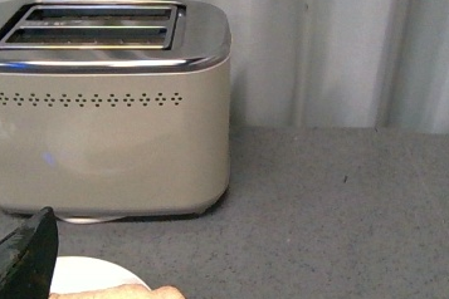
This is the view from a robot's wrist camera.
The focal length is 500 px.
Input: How far do the fingertips need to slide left or right to match up with the toaster near (94,102)? Tell me briefly.
Output: Something like 4.3 in left.
Input: Teleop check — nudging the hand 8 in forward, would it still be short of the toaster near (94,102)? Answer yes or no.
Output: yes
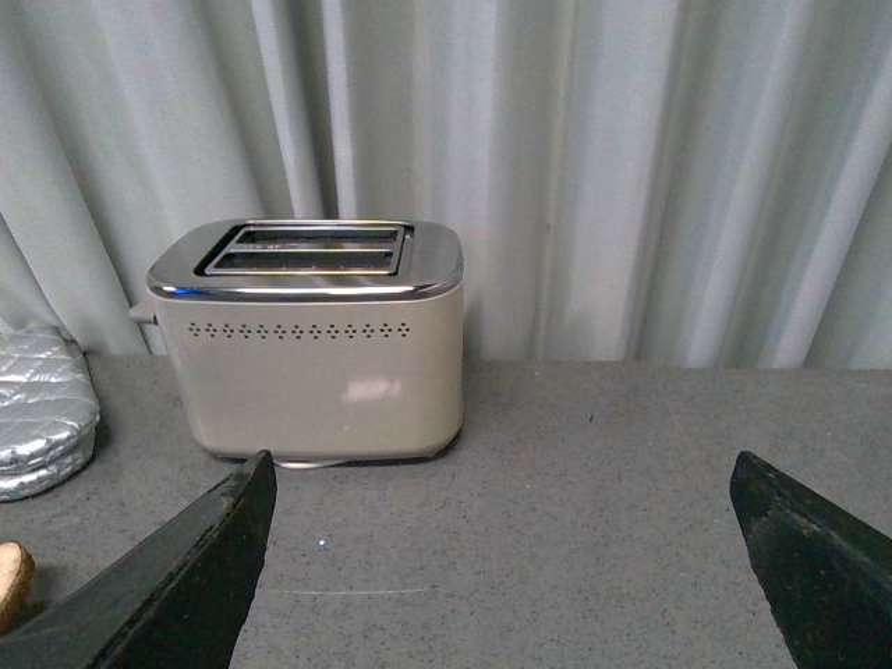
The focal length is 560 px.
Input: How far do the fingertips need to slide left or right to match up with the toaster near (311,333)? Tell me briefly.
Output: Something like 4.4 in left.
Input: Teleop check — nudging the hand 5 in forward, would it still be short of the toaster near (311,333)? Answer yes or no.
Output: yes
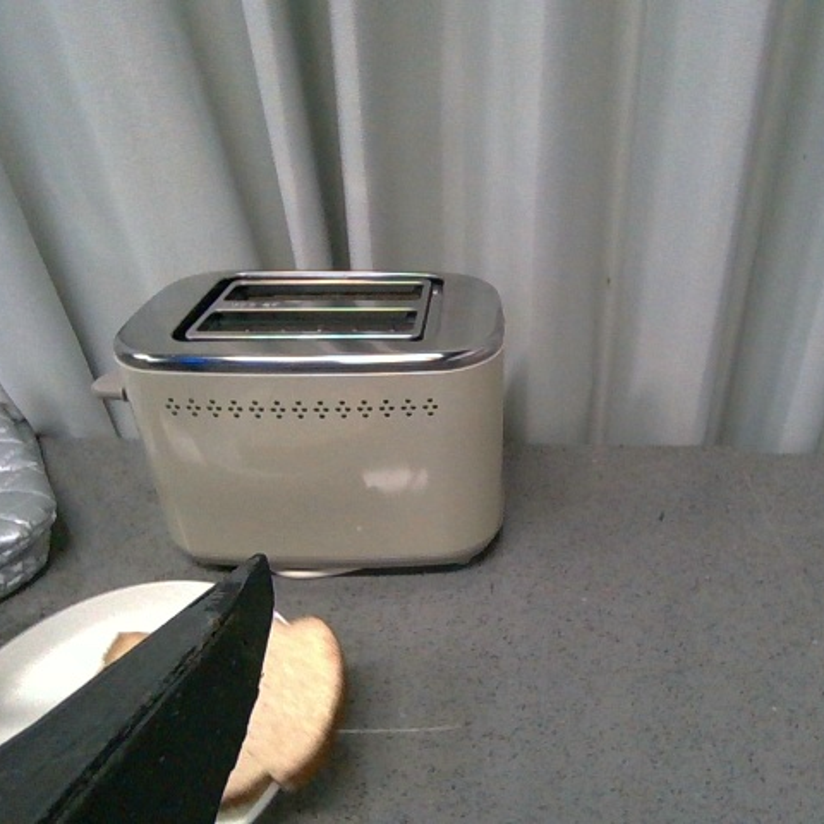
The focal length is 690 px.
Input: How far do the fingertips need to slide left or right to match up with the toaster near (316,411)? Tell me briefly.
Output: Something like 4.4 in left.
Input: Teleop check — nudging the hand 5 in forward, would it still be short of the toaster near (316,411)? Answer yes or no.
Output: yes
